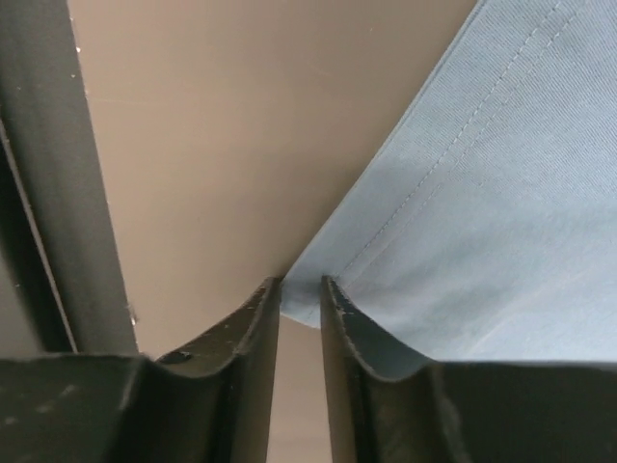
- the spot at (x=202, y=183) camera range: 13 centimeters.
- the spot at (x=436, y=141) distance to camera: 12 centimeters.
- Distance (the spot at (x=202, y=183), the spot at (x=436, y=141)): 8 centimeters.
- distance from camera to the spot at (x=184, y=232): 14 centimeters.
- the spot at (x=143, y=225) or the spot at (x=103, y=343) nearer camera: The spot at (x=143, y=225).
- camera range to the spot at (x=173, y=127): 12 centimeters.
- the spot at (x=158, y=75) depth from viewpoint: 11 centimeters.
